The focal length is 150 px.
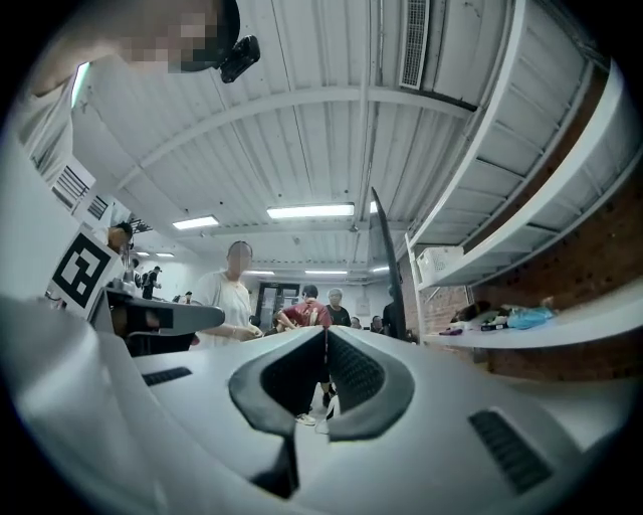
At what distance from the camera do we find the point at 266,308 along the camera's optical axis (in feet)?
14.613

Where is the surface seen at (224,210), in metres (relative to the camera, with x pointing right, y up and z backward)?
(-1.880, 0.810, -2.496)

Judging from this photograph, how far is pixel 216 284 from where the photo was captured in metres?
0.784

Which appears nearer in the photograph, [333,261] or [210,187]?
[210,187]

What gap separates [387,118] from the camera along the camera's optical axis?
1.132m

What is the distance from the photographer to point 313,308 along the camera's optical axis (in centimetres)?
164.2

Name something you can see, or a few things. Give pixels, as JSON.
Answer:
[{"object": "screen", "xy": [386, 266]}]

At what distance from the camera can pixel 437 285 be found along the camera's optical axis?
1.025m

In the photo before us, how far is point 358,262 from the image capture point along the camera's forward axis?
14.593ft

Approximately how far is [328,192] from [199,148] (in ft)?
6.142

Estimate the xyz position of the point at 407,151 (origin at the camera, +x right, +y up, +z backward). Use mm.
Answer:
(957, 1181, -1423)

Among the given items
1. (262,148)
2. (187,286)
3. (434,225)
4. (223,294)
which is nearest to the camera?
(223,294)

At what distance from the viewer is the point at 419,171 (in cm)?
163.0

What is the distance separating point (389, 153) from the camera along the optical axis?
148.6 centimetres

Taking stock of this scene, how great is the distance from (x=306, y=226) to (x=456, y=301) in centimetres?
248.9

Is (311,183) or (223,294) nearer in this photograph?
(223,294)

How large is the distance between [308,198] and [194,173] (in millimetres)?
1840

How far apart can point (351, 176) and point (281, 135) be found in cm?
98.2
